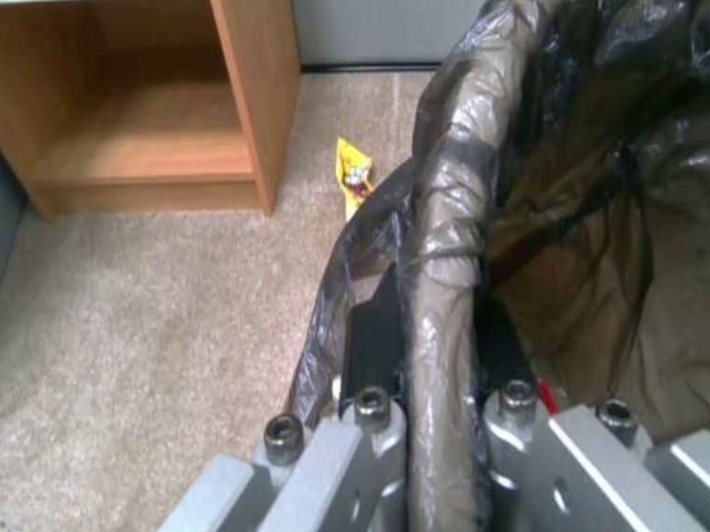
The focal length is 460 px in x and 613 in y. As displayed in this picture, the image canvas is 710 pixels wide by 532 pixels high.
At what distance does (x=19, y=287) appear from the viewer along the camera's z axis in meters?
0.732

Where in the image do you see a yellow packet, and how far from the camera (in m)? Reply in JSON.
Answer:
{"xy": [355, 173], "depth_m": 0.717}

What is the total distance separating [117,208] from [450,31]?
0.632 meters

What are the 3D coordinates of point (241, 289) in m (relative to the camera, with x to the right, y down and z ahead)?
(-0.164, 0.026, 0.680)

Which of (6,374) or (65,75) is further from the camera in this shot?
(65,75)

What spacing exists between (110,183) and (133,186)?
0.105ft

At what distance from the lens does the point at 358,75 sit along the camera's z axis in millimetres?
908

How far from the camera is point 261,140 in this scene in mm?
685

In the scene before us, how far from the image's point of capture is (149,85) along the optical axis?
0.855m

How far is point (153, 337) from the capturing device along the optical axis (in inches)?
26.06

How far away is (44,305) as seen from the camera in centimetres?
71.4

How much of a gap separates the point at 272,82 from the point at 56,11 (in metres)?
0.393

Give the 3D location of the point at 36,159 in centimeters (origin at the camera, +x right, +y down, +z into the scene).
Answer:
(-51.3, -12.9, 76.4)

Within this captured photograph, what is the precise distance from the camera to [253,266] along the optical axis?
696 millimetres

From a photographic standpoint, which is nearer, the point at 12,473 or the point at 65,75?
the point at 12,473

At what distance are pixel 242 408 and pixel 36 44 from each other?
0.571 m

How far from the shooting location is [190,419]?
1.951 feet

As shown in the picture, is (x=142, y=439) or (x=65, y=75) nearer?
(x=142, y=439)
